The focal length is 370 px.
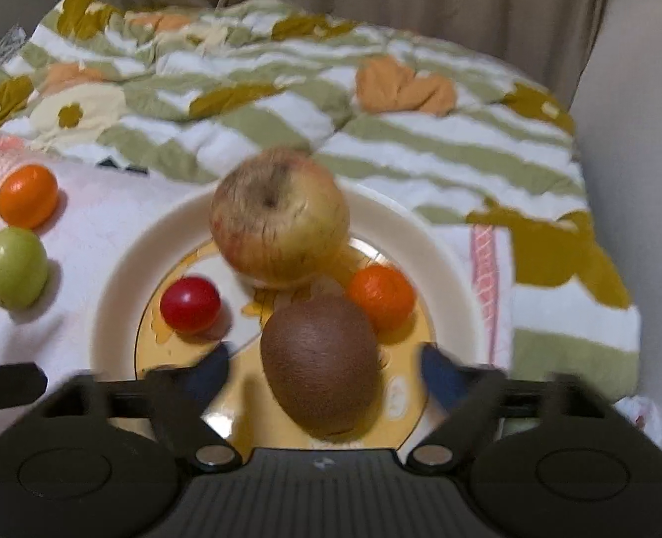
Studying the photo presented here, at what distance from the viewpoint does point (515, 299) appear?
1.118 feet

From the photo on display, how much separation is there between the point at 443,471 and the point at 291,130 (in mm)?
575

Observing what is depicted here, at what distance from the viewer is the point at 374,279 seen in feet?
0.60

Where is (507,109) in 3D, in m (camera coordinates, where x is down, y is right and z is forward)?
(-0.350, 0.391, 0.700)

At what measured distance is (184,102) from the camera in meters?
0.63

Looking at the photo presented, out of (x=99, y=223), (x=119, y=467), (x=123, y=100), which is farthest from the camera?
(x=123, y=100)

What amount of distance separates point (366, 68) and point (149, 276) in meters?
0.64

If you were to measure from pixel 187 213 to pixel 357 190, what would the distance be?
0.10 meters

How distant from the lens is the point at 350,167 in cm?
56.2

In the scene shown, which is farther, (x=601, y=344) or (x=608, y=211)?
(x=608, y=211)

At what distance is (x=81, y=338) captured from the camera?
0.18m

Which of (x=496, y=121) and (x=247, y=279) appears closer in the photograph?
(x=247, y=279)

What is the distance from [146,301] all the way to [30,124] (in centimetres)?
77.9

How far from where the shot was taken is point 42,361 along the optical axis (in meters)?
0.17

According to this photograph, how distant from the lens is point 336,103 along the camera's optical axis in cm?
61.8

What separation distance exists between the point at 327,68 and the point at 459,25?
24.65 inches

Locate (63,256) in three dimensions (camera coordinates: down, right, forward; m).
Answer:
(-0.008, -0.194, 0.218)

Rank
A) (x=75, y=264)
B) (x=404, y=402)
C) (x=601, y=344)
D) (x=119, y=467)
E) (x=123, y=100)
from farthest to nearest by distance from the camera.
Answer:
(x=123, y=100)
(x=601, y=344)
(x=75, y=264)
(x=404, y=402)
(x=119, y=467)

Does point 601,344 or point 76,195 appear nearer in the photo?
point 76,195

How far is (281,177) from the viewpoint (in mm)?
175

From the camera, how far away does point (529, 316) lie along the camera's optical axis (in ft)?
1.08

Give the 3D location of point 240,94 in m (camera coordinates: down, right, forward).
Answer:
(-0.326, -0.168, 0.626)

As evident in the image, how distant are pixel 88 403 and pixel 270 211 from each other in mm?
120
